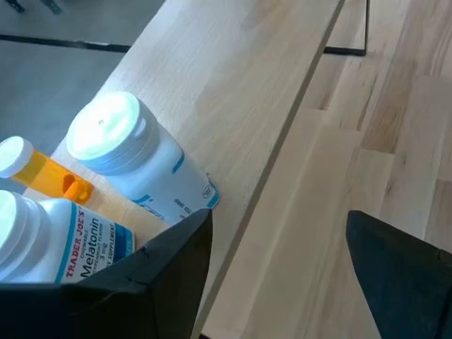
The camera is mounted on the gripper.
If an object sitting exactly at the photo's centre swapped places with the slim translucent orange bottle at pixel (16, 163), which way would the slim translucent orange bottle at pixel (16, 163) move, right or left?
right

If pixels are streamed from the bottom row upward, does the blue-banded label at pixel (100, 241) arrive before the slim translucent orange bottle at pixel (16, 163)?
yes

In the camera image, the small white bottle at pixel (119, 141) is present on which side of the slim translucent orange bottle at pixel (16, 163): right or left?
right

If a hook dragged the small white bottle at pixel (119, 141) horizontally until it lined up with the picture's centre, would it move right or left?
right

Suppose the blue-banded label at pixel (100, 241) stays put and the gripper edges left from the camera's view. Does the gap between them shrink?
yes

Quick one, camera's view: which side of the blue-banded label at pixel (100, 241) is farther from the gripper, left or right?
left

